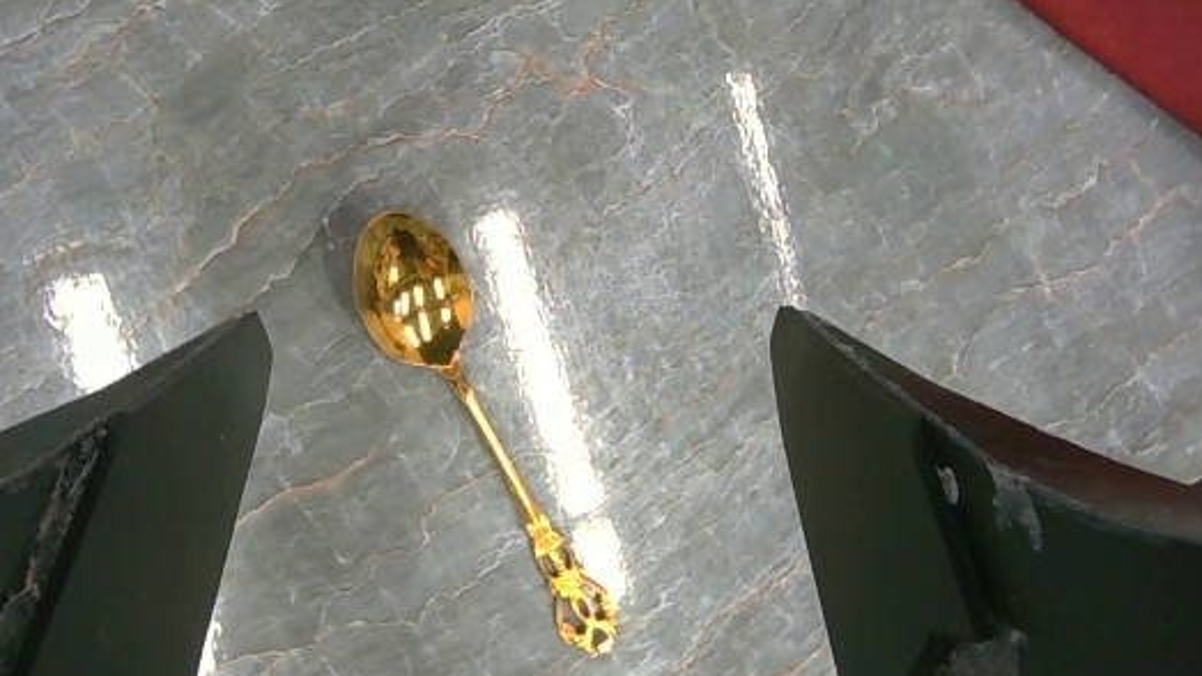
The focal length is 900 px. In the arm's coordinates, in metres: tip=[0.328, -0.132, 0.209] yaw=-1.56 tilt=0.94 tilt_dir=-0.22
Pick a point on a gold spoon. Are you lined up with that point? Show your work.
Gold spoon: at (414, 297)
Spot straight below the gripper: (374, 287)
Error right in the image ~ 0.014 m
Error up in the image ~ -0.003 m
Image right, in the arm's axes = (cos(yaw), sin(yaw)) = (cos(-1.56), sin(-1.56)) = (0.011, -1.000)
Image up, in the arm's axes = (-sin(yaw), cos(yaw)) = (1.000, 0.011)
Move = error right * image right + error up * image up = 0.014 * (0.011, -1.000) + (-0.003) * (1.000, 0.011) = (-0.003, -0.014) m
Goal = tip + move = (0.328, -0.132) + (-0.003, -0.014) = (0.325, -0.146) m
Length of the move = sqrt((-0.003)**2 + (-0.014)**2) = 0.014 m
Lined up (within 0.02 m)? 0.014 < 0.02, so yes
